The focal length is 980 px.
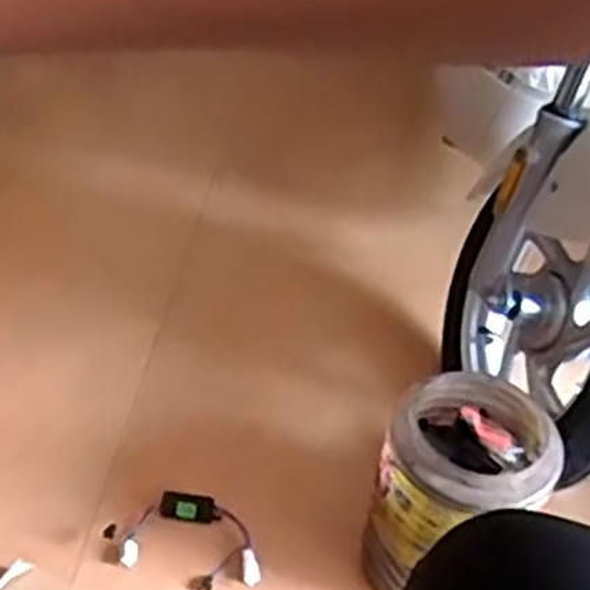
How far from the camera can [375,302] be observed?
125.1 cm

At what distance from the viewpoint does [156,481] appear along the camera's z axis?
3.589 ft

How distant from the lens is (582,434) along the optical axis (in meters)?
0.922

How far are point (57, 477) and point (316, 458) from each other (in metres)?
0.292

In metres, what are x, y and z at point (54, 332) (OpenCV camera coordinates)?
(-0.283, 0.045, 1.143)

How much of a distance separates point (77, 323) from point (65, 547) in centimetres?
26.5

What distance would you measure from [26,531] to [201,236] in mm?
406

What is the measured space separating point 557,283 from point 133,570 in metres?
0.532

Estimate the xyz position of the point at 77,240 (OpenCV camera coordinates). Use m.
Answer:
(-0.256, -0.064, 1.146)

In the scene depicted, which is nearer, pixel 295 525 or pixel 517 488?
pixel 517 488

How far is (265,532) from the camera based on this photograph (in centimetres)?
105.0

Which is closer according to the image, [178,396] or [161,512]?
[161,512]

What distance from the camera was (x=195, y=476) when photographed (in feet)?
3.594

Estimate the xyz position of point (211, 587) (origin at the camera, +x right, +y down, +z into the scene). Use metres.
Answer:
(-0.085, 0.298, 1.000)

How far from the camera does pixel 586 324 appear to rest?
999 millimetres

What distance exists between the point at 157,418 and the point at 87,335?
0.426 ft

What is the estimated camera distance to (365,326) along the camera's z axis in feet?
4.026

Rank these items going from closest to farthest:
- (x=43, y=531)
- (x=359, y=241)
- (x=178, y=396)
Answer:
(x=43, y=531)
(x=178, y=396)
(x=359, y=241)

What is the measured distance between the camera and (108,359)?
1.156 metres

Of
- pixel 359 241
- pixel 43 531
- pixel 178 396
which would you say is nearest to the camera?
pixel 43 531

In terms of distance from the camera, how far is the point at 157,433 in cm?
112.6

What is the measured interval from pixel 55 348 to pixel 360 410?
36.5 centimetres

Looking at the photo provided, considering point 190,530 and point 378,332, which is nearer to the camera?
point 190,530
